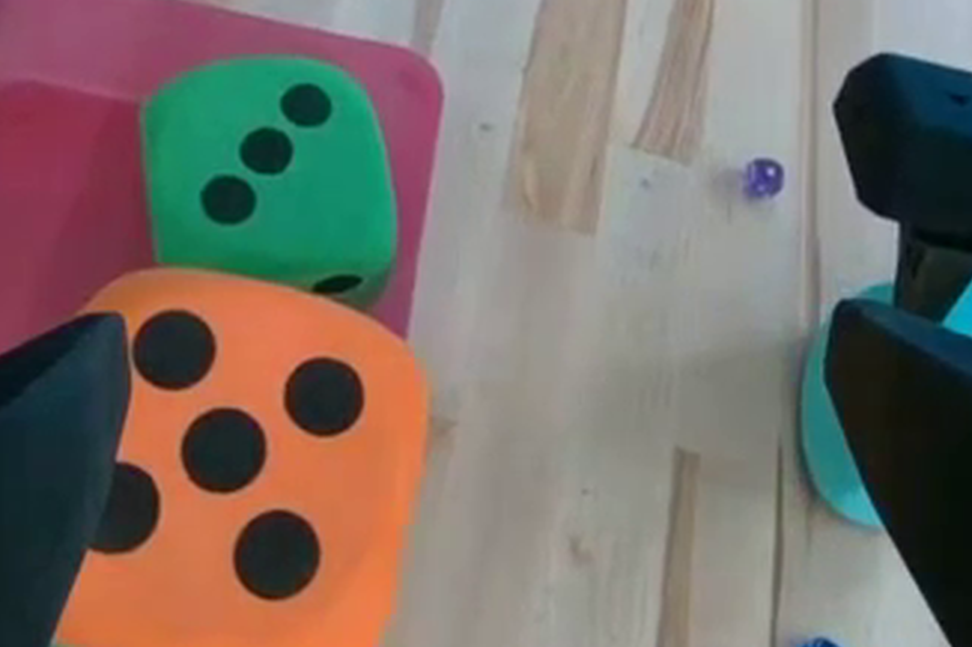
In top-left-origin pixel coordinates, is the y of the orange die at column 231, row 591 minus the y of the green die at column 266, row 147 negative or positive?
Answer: Positive.
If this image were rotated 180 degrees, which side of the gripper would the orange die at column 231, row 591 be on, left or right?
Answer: Right.
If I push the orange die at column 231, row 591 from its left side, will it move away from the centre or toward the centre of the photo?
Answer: Toward the centre.
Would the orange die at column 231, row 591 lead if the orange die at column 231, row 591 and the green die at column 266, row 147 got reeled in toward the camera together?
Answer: Yes.
